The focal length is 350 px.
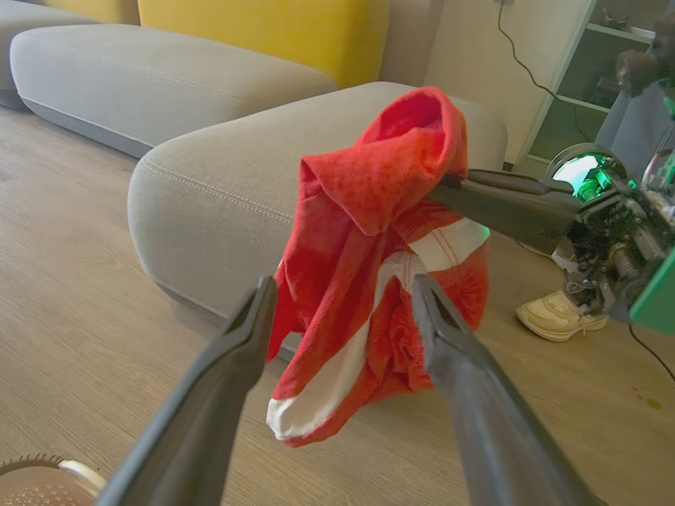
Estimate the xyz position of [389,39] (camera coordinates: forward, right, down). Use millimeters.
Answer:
(1430, 220, -915)

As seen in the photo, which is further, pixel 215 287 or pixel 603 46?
pixel 603 46

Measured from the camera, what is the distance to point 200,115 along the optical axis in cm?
94.9

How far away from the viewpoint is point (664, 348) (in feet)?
2.730

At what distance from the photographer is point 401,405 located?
63.3 centimetres

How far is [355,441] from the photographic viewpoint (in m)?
0.572

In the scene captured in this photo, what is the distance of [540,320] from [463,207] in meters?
0.775

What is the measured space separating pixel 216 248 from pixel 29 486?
13.25 inches

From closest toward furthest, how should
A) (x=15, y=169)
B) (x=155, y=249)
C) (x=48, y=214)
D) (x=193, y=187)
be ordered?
(x=193, y=187), (x=155, y=249), (x=48, y=214), (x=15, y=169)

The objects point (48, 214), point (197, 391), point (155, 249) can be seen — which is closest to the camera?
point (197, 391)

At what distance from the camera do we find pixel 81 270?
0.793 m

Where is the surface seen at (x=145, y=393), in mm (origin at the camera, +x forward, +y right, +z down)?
(593, -322, 236)

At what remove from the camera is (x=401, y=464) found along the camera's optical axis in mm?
552

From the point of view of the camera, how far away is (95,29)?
1.245m

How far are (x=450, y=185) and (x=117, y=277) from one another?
83.7 centimetres

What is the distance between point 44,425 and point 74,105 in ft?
3.561

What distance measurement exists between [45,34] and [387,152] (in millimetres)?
1618

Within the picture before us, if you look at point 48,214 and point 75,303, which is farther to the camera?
point 48,214

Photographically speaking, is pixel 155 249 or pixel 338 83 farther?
pixel 338 83

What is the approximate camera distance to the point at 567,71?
1222 millimetres

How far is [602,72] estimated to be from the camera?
3.809ft

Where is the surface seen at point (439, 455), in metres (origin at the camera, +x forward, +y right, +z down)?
(0.569, 0.168, 0.337)

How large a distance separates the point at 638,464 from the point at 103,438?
91.1 cm
